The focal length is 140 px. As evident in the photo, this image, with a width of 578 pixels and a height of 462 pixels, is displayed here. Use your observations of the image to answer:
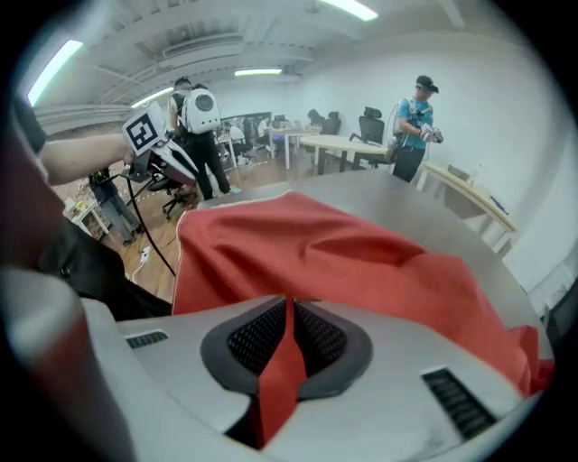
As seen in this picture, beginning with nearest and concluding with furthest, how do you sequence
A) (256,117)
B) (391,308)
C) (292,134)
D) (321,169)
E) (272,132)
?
1. (391,308)
2. (321,169)
3. (292,134)
4. (272,132)
5. (256,117)

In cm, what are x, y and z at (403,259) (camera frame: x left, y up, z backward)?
(-22.3, -6.4, -21.9)

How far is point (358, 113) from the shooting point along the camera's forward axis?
82.34 inches

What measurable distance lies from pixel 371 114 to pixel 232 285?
2.78 meters

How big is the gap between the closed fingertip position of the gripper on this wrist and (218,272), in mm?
152

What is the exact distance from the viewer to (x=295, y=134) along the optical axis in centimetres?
229.2

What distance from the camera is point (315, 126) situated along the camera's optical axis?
253.2 cm

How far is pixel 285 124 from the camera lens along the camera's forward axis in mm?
2790

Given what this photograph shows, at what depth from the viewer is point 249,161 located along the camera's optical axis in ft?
11.47

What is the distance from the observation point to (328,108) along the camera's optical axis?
2.71 meters

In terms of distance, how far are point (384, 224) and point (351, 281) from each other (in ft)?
0.61

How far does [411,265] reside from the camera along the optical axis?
20.7 centimetres

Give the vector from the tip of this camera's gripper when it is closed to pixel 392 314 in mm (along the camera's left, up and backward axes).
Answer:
(-161, -79, -48)

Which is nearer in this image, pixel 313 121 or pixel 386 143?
pixel 386 143

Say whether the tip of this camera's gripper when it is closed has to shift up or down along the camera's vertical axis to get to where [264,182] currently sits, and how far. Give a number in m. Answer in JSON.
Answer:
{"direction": "up", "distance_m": 0.852}

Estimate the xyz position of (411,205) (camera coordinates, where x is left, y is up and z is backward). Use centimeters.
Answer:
(-38.9, 7.0, -34.8)

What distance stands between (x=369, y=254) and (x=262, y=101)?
219.76 inches

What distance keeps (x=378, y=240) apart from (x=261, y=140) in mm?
5100

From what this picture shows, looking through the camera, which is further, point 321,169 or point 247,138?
point 247,138

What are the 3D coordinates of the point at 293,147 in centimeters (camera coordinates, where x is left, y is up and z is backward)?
(-9.4, 234.1, -366.8)

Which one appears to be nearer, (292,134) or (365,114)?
(365,114)

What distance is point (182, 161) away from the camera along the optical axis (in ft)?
0.87

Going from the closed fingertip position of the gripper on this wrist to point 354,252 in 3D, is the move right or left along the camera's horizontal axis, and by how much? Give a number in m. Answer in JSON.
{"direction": "right", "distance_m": 0.128}

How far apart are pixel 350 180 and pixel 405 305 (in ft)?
1.44

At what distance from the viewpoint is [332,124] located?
2647 mm

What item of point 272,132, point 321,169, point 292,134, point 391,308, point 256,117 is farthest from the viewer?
point 256,117

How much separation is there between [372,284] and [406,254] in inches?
4.21
